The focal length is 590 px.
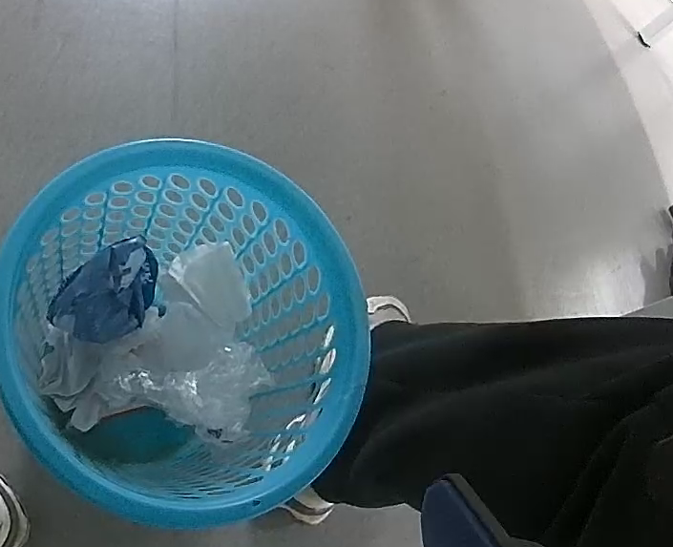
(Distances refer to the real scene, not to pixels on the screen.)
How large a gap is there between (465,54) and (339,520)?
2.827 ft

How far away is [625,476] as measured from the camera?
0.864 ft

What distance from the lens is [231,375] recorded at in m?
0.490

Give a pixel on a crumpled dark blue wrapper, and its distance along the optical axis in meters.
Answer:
(103, 291), 0.453 meters

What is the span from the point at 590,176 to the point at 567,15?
0.579 meters

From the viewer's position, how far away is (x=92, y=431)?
0.533 meters

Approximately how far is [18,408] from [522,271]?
80.1cm

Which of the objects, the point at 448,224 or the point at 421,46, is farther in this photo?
the point at 421,46

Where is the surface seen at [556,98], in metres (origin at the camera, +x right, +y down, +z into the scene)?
(0.498, -0.379, 1.190)

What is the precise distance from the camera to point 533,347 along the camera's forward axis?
40.5 cm

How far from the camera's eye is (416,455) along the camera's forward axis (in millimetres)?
415

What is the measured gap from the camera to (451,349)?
450 millimetres

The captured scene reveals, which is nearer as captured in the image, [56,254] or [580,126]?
[56,254]

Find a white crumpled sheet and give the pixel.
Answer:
(209, 284)

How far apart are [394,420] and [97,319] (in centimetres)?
25.5

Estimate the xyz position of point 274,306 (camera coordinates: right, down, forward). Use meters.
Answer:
(-0.054, 0.029, 0.512)

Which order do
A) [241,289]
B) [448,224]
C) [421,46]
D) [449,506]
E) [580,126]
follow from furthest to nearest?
1. [580,126]
2. [421,46]
3. [448,224]
4. [241,289]
5. [449,506]

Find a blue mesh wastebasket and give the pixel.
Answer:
(5, 302)

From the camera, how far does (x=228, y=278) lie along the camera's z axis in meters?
0.517

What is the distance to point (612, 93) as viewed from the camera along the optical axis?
1.382 meters
